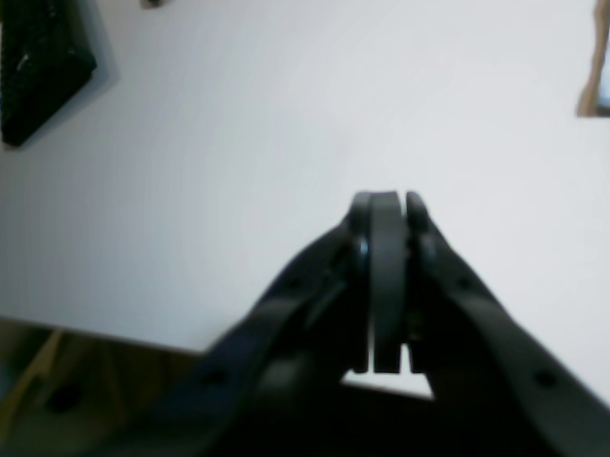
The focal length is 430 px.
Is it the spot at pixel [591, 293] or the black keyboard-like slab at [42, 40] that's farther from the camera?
The black keyboard-like slab at [42, 40]
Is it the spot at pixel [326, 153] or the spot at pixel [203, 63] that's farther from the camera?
The spot at pixel [203, 63]
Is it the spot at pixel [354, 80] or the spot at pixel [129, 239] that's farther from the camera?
The spot at pixel [129, 239]
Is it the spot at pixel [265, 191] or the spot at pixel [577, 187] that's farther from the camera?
The spot at pixel [265, 191]
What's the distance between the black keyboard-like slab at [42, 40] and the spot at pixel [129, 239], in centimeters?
Approx. 37.4 centimeters
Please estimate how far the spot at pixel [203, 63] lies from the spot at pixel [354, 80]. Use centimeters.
Approx. 18.5 centimeters
